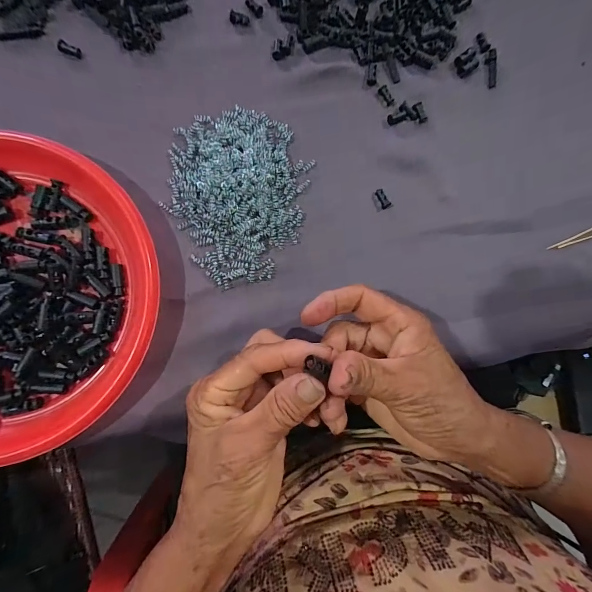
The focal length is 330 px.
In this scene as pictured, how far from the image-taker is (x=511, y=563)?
0.627ft

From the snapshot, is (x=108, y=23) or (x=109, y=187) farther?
(x=108, y=23)

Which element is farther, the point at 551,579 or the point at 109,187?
the point at 109,187

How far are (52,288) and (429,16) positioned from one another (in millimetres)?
395

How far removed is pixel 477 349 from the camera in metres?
0.280

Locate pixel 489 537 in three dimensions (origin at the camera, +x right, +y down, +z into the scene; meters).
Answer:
(0.126, 0.157, 0.215)

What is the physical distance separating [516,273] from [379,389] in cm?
20.3

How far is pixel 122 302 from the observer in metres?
0.255

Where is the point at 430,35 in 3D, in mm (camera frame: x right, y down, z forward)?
(121, -234, 297)

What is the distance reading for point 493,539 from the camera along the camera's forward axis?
213mm

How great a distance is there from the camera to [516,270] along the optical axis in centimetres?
29.8

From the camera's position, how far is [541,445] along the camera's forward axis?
0.716 ft

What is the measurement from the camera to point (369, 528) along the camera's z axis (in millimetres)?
227

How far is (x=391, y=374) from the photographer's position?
0.614 ft

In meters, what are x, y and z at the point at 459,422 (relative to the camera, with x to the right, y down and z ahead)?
(0.093, 0.072, 0.187)

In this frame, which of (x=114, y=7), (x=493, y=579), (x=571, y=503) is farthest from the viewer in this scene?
(x=114, y=7)

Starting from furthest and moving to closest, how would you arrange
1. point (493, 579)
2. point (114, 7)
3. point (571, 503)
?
point (114, 7)
point (571, 503)
point (493, 579)

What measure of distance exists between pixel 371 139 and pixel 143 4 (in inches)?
8.64

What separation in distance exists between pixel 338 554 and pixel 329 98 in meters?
0.349

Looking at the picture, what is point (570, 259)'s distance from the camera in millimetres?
295

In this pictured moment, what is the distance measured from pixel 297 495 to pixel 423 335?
179mm

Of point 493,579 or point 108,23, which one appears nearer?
point 493,579

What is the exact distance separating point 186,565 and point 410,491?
16.7cm
